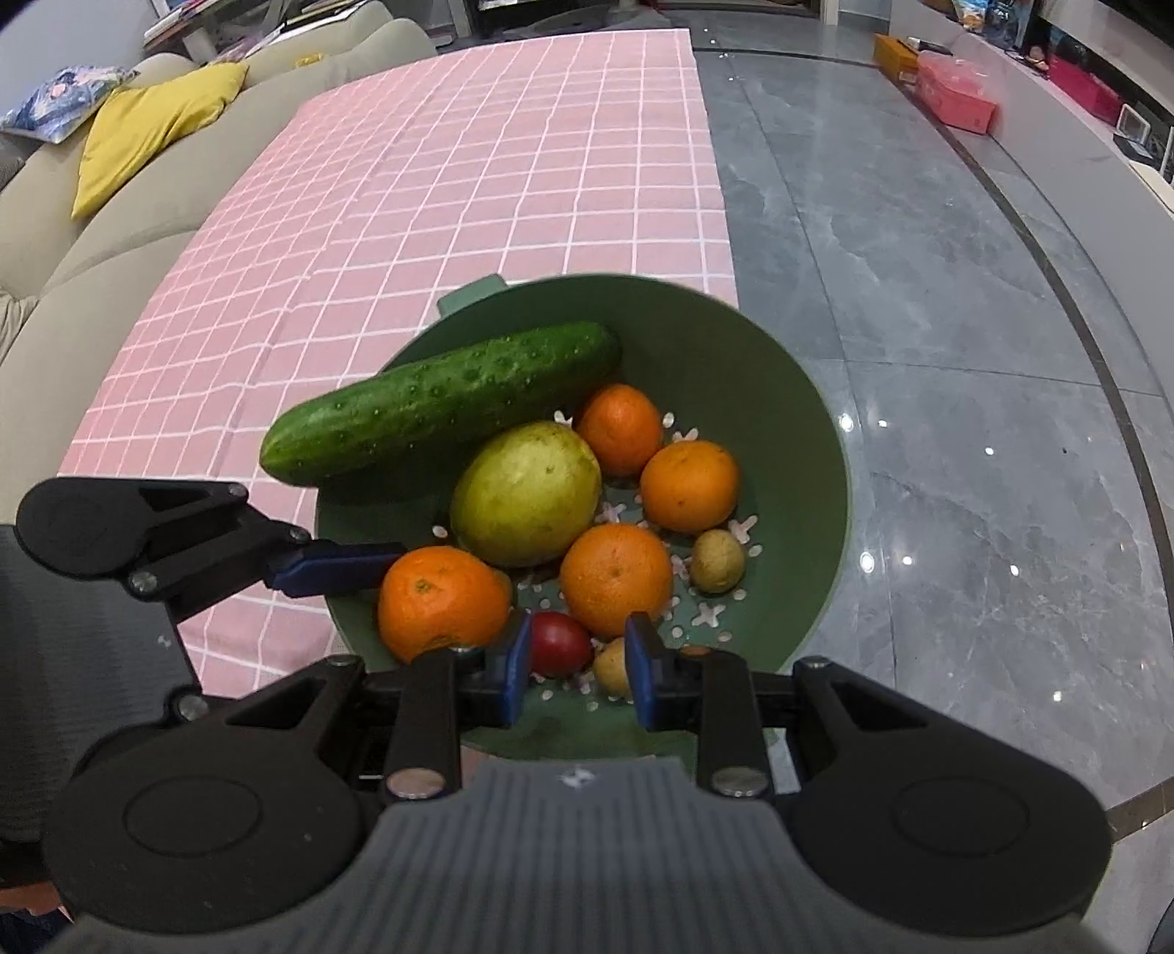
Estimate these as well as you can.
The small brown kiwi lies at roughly 8.7 in from the camera.
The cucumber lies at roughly 7.8 in from the camera.
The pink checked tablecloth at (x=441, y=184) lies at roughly 17.2 in from the camera.
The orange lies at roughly 6.8 in from the camera.
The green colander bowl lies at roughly 7.8 in from the camera.
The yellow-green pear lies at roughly 8.4 in from the camera.
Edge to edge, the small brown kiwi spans 1.0 in.
